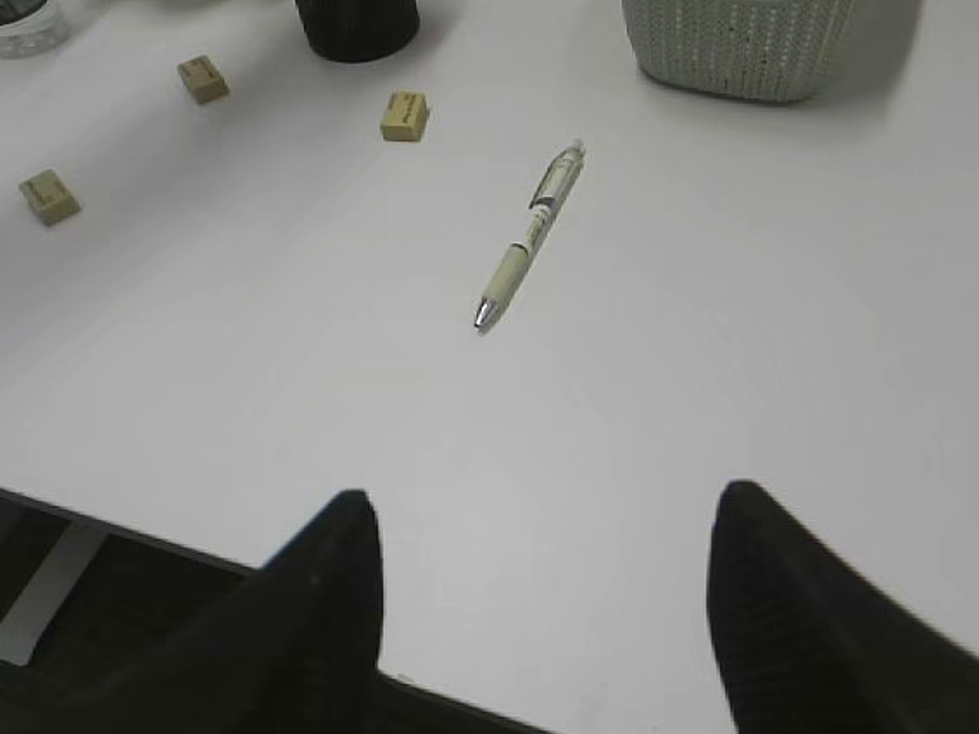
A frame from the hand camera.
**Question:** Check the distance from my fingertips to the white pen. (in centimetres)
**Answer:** Approximately 37.2 centimeters

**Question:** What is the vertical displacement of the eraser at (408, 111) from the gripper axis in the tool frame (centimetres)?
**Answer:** 0.6 centimeters up

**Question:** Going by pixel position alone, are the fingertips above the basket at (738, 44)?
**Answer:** No

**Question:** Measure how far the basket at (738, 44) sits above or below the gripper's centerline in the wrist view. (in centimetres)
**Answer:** 4.5 centimeters up

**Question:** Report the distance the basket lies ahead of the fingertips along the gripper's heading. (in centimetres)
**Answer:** Approximately 39.9 centimeters

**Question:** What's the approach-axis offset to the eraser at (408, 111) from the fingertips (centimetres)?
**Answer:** Approximately 42.8 centimeters

